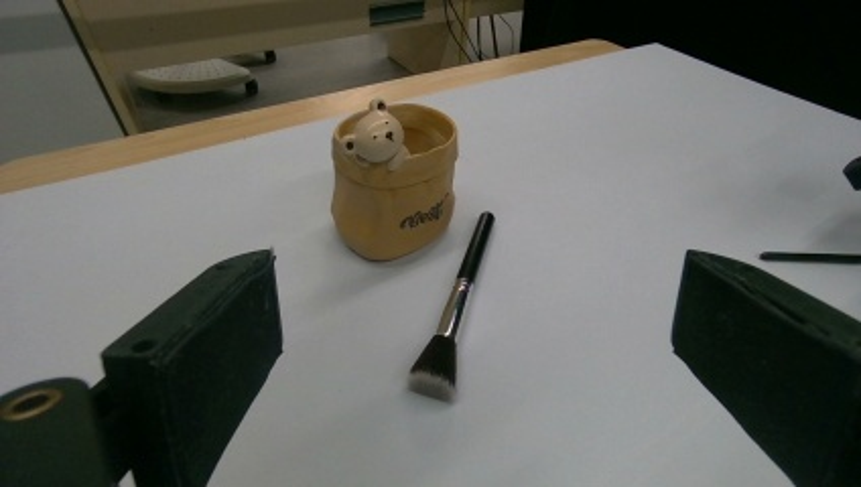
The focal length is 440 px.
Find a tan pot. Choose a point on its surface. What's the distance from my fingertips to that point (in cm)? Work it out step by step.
Where the fingertips would meet: at (469, 272), depth ≈ 11.4 cm
Tan pot: at (396, 191), depth ≈ 26.0 cm
Ahead = object depth - fingertip depth = 26.0 - 11.4 = 14.6 cm
Right of the fingertips ≈ -3.0 cm
Down from the fingertips ≈ -3.8 cm
Distance = sqrt(ahead^2 + right^2 + down^2) = sqrt(14.6^2 + (-3.0)^2 + (-3.8)^2) = 15.4 cm
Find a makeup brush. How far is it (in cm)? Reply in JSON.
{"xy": [453, 305], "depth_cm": 25.8}
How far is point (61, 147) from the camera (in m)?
1.18
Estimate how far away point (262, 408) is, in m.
0.22
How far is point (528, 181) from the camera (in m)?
0.37
